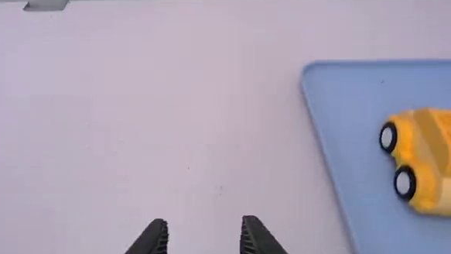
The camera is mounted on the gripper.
* **required lateral move for the blue tray seen at <401, 245>:** right
* **vertical end effector jog to the blue tray seen at <401, 245> in wrist frame (inches; count down as positive):** 4
* **TCP approach offset of the blue tray seen at <401, 245> (inches):** 4
